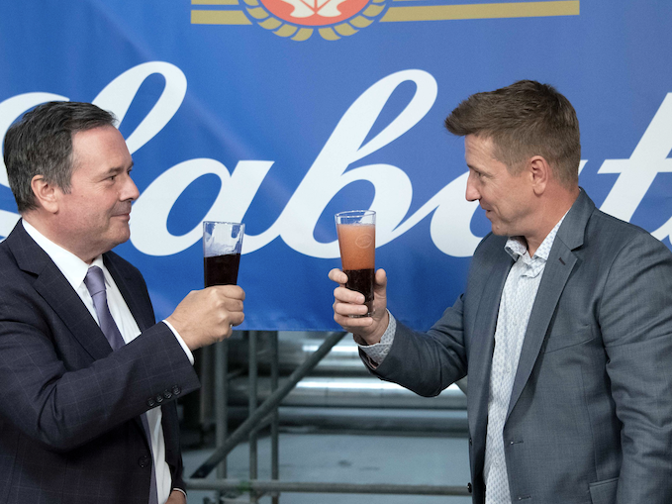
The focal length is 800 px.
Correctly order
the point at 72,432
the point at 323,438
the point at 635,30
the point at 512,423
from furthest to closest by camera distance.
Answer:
the point at 323,438, the point at 635,30, the point at 512,423, the point at 72,432

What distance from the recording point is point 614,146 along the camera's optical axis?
224 centimetres

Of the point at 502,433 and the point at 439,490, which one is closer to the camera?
the point at 502,433

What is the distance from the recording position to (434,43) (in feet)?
7.55

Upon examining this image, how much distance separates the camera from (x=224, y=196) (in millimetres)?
2366

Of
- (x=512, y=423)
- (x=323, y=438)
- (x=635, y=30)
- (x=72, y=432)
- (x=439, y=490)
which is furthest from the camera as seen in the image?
(x=323, y=438)

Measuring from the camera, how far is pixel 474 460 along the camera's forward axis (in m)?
1.64

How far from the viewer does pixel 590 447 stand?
150 cm

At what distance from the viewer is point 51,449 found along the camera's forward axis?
1.39 meters

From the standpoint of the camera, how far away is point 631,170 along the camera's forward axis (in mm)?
2236

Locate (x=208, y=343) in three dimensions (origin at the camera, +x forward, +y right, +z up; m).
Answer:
(1.44, -0.23, -0.16)

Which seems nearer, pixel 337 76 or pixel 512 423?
pixel 512 423

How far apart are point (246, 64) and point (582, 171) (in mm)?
1009

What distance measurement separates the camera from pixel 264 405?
3102 mm

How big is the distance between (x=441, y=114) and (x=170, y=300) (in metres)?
0.97

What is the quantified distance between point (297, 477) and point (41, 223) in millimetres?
4700

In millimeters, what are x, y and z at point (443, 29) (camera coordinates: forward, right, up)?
(2296, 310, 639)

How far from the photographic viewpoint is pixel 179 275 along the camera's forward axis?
7.83 feet

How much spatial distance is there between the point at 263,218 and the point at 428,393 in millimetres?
801

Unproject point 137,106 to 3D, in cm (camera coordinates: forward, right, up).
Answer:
(238, -60, 44)

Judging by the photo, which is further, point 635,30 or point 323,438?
point 323,438

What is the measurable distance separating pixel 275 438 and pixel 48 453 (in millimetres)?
2901

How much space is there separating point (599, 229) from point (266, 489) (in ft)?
6.38
